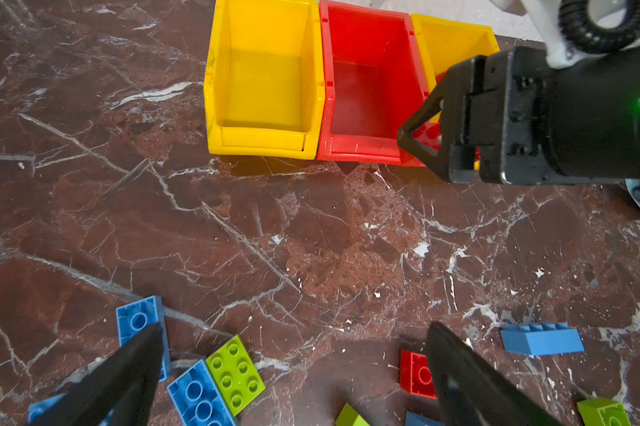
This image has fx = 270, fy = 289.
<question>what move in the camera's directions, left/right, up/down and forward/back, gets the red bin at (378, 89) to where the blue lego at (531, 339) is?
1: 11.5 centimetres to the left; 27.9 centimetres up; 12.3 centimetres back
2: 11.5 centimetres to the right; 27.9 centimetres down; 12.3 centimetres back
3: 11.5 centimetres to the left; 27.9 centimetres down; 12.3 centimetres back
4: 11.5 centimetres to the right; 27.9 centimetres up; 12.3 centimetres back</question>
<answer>2</answer>
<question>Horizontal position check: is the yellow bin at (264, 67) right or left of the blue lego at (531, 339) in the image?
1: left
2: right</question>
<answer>1</answer>
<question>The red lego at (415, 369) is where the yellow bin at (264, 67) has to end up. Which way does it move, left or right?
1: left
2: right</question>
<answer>2</answer>
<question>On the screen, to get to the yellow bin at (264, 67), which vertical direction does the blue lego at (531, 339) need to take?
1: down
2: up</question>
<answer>2</answer>
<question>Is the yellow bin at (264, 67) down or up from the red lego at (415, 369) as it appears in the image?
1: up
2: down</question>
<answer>1</answer>
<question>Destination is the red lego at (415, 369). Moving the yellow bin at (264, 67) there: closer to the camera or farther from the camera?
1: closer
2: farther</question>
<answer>1</answer>
